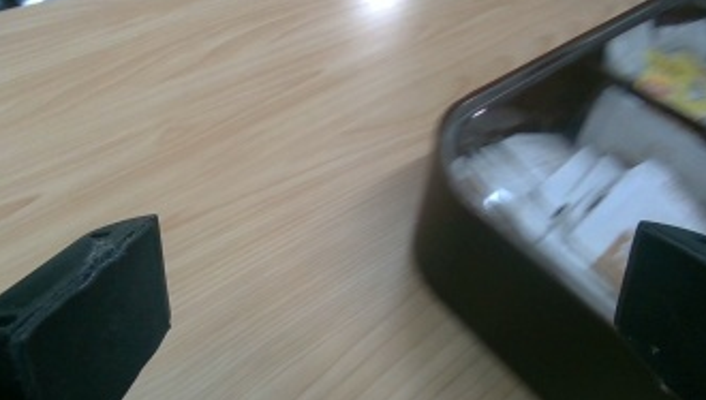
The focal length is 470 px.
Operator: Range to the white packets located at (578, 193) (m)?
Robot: 0.204 metres.
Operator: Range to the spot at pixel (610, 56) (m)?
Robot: 0.229 metres.
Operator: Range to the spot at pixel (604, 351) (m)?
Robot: 0.134 metres.
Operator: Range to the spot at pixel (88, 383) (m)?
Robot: 0.065 metres.
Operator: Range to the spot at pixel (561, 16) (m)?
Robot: 0.368 metres.
